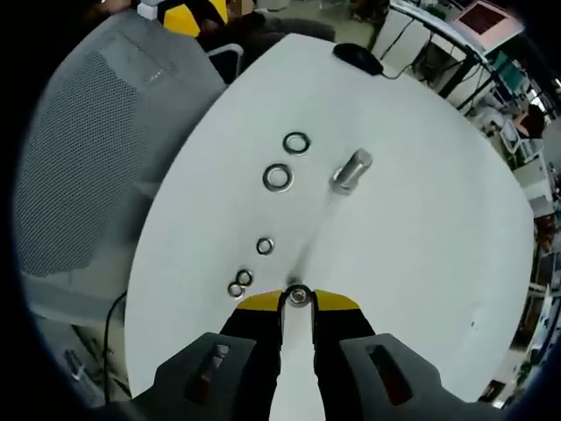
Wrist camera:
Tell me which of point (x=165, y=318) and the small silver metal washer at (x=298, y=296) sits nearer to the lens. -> small silver metal washer at (x=298, y=296)
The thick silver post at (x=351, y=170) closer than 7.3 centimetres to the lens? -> No
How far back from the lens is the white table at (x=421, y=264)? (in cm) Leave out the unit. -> 19.8
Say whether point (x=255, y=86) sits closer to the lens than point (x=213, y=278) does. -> No
